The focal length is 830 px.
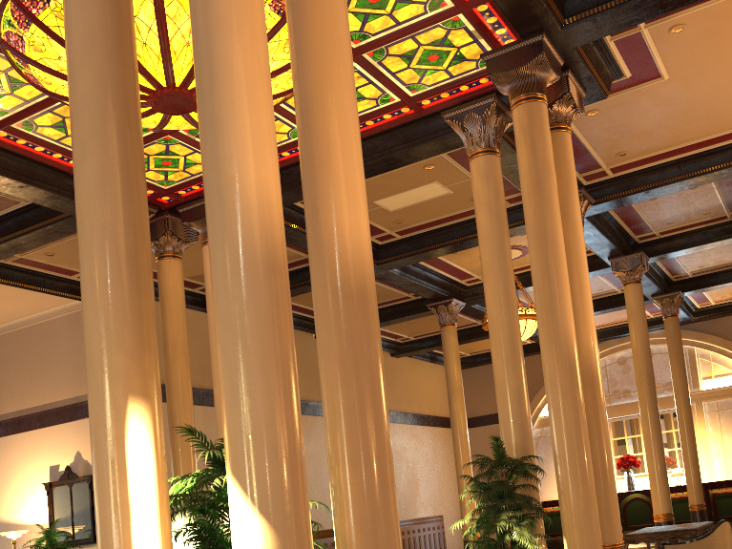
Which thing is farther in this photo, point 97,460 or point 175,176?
point 175,176

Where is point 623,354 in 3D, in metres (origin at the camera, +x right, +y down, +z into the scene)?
(7.68, 2.34, 24.27)

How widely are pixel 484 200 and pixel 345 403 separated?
5581 millimetres

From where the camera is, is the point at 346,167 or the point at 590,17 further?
the point at 590,17

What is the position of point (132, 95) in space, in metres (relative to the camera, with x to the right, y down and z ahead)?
(-1.20, -0.88, 4.55)

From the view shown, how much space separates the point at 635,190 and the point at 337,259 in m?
9.49

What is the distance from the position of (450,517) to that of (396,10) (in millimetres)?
18755

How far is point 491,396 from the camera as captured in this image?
26.2m

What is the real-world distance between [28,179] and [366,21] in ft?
15.3

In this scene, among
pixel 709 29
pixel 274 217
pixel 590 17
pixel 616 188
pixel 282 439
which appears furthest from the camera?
pixel 616 188

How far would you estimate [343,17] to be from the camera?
16.3ft

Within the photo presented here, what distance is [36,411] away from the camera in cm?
1676

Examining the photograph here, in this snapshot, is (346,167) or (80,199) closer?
(80,199)

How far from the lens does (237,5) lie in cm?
411

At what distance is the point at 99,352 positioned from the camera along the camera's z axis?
13.4 ft

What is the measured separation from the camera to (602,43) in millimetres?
9318

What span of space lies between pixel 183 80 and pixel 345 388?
15.6ft

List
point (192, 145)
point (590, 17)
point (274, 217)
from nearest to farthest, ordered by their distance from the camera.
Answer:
point (274, 217), point (590, 17), point (192, 145)

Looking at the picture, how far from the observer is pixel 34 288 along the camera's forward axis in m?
14.4

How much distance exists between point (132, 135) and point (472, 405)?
23038mm

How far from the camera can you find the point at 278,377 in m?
3.63

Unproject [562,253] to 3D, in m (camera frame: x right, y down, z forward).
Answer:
(1.90, -0.20, 8.13)

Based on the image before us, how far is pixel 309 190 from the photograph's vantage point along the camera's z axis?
467 centimetres
